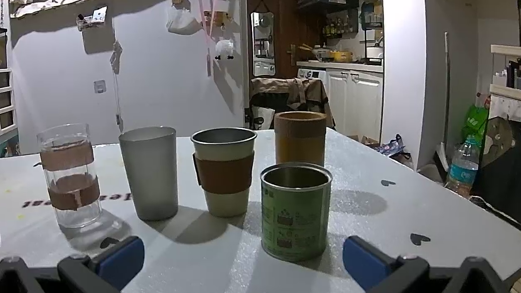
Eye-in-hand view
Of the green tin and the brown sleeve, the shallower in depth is the green tin.
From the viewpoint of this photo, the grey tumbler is 14.5 inches away.
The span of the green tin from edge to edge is 2.7 inches.
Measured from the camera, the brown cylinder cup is 15.5 inches away.
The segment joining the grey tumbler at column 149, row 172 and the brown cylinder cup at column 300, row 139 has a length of 7.7 inches.
